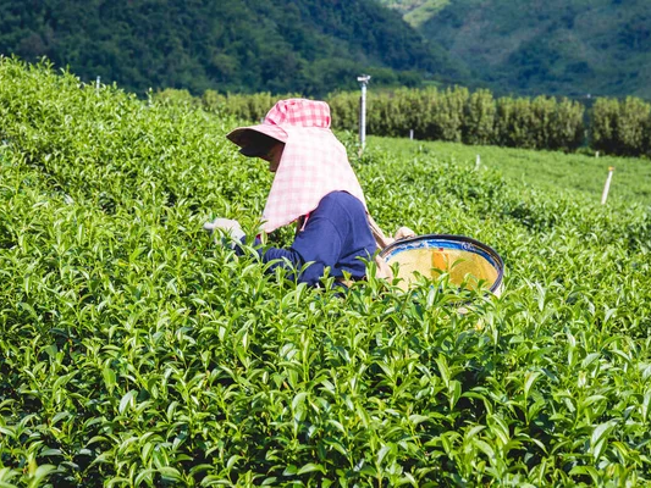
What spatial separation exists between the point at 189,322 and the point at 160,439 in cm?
56

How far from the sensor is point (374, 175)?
6.99 meters

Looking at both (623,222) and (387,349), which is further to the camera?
(623,222)

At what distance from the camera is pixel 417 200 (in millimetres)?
5759

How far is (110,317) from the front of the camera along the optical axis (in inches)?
107

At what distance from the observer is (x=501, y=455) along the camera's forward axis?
5.98ft

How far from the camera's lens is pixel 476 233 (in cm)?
503

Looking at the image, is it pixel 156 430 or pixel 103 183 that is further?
pixel 103 183

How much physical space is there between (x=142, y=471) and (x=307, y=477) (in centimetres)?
54

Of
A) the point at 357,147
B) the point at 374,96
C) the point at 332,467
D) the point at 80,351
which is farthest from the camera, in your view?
the point at 374,96

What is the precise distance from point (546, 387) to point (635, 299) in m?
2.24

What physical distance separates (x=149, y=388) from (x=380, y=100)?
48.3 metres

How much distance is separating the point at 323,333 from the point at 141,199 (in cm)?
288

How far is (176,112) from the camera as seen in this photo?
812 cm

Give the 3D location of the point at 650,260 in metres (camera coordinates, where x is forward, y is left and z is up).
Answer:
(5.05, -2.54, -0.13)

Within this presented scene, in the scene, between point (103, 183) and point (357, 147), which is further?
point (357, 147)

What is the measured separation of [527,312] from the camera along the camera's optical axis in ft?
7.85

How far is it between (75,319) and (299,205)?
3.93 ft

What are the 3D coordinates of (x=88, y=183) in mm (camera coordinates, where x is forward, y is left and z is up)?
(4969, 1843, 471)

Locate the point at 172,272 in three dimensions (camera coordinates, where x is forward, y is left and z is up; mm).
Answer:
(2975, 710, -133)

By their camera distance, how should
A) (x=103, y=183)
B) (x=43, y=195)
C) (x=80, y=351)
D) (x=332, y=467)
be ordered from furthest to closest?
(x=103, y=183)
(x=43, y=195)
(x=80, y=351)
(x=332, y=467)

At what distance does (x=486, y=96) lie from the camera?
4318cm

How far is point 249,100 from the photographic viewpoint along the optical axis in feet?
185
